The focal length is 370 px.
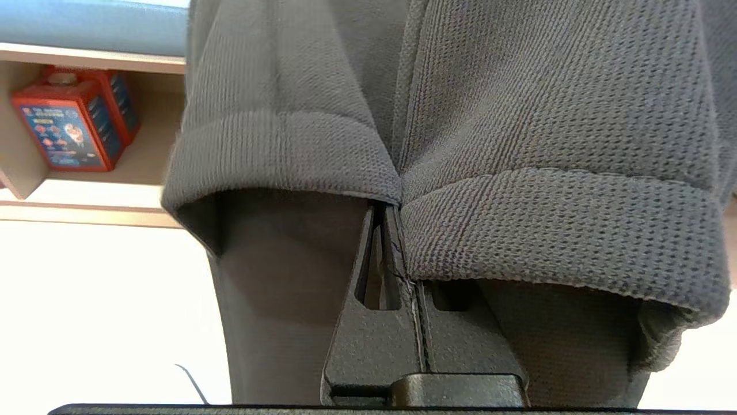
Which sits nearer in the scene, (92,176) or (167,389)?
(167,389)

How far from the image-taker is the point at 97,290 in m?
0.772

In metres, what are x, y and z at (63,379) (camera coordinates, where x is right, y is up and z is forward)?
(-0.543, -0.306, 0.652)

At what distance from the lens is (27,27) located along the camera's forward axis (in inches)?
23.07

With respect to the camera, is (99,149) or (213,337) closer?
(213,337)

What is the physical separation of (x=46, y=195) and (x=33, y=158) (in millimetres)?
89

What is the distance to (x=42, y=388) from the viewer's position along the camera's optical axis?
639mm

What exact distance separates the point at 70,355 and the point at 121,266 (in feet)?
0.651

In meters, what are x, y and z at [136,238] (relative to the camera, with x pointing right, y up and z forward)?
(-0.549, -0.075, 0.868)

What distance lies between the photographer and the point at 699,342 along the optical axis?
0.821 meters

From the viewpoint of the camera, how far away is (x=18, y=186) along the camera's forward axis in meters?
0.807

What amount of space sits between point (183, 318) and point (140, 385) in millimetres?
135

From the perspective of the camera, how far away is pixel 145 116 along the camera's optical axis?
1.054 m

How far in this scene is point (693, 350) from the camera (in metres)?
0.804

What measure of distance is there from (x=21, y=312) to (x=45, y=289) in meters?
0.054

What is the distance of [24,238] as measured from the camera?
2.743ft

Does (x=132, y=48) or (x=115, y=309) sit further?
(x=115, y=309)

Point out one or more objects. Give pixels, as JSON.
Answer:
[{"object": "slippers", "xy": [517, 143]}]
